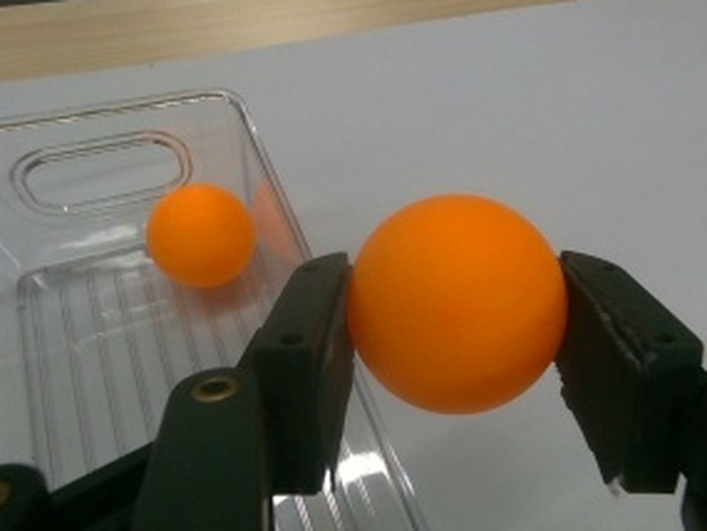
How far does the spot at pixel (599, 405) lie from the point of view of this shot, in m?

0.076 meters

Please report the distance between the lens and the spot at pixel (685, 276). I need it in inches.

10.1 inches

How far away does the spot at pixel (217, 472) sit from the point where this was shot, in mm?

57 millimeters

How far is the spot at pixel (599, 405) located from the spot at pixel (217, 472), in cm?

5.3 centimeters

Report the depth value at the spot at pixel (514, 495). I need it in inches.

7.7 inches

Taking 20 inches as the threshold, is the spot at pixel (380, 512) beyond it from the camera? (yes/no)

no

